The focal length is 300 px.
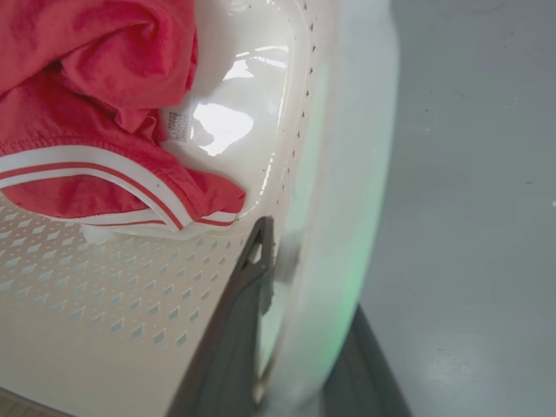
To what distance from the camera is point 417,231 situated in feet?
0.770

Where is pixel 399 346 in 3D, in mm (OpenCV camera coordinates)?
(112, 127, 275)

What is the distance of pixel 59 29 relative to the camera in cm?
15.2

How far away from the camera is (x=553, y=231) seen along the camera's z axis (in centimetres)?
21.4

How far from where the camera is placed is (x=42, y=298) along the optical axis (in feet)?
0.568

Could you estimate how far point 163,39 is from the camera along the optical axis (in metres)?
0.173

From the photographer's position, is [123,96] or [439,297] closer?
[123,96]

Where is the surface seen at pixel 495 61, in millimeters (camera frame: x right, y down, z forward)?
(137, -93, 184)

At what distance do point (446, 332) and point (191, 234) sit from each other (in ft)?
0.769

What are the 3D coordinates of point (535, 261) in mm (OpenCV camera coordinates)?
(198, 41, 224)

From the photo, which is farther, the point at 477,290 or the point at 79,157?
the point at 477,290

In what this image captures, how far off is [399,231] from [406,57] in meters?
0.125

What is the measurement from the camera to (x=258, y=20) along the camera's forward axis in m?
0.206

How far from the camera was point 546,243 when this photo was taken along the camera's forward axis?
0.715ft

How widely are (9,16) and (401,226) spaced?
0.272 m

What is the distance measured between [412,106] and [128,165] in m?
0.195

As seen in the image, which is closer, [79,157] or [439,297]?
[79,157]

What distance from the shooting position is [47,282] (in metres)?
0.183

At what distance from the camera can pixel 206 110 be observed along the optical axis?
229 millimetres

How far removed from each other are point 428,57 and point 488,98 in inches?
1.89

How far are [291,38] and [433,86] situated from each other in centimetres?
10.0
